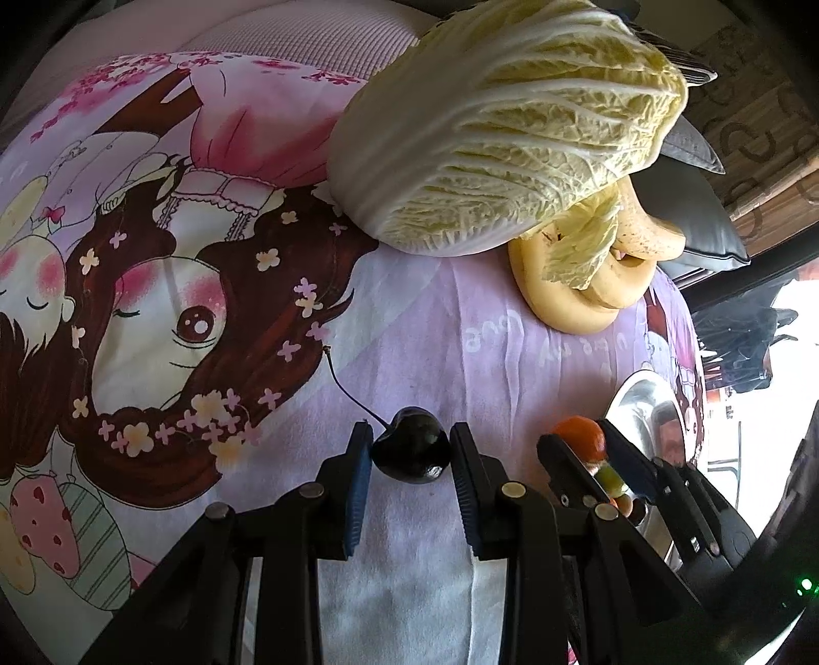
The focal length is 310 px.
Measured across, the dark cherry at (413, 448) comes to 2.6 cm.
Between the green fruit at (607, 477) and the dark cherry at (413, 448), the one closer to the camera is the dark cherry.
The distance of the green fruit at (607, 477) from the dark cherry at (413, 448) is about 17.6 cm.
